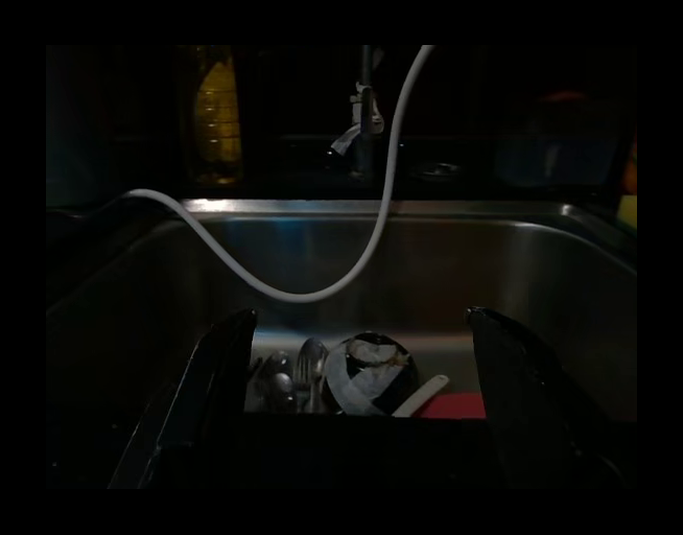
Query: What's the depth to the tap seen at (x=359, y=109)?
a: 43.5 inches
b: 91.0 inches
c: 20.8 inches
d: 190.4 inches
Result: c
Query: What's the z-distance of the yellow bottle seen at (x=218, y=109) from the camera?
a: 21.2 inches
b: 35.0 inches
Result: a
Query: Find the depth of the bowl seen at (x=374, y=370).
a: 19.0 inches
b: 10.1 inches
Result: a
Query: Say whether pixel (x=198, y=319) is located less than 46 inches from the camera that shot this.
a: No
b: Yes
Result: b
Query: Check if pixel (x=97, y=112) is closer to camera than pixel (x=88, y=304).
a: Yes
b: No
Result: b
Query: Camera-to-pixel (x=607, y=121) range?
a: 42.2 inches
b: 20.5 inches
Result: b
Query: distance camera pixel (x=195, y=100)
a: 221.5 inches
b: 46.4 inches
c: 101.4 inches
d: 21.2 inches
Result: d
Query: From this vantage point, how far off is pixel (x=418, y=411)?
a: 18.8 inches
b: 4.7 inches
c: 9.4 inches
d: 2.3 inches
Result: a
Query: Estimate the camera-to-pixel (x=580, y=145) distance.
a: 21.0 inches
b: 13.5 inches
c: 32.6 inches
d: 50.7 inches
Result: a
